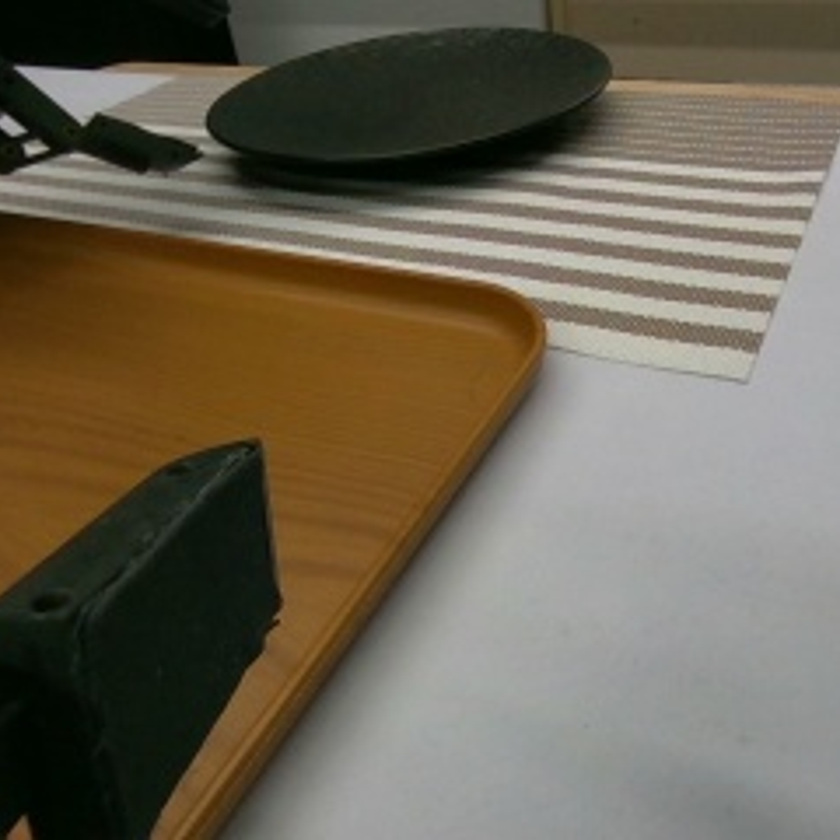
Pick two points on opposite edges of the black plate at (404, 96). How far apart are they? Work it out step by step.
Actual span ≈ 20.1 cm
Opposite edges: (213, 135), (604, 57)
Span in the image = √((604 - 213)² + (135 - 57)²) = 399 px
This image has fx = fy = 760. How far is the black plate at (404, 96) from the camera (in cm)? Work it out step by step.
Depth = focal length · actual span / span in the image = 760 · 20.1 / 399 = 38.3 cm
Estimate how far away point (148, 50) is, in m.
1.357
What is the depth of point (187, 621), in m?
0.072
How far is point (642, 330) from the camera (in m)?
0.241
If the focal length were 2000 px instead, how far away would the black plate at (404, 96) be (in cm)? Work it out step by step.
Depth = focal length · actual span / span in the image = 2000 · 20.1 / 399 = 100.8 cm
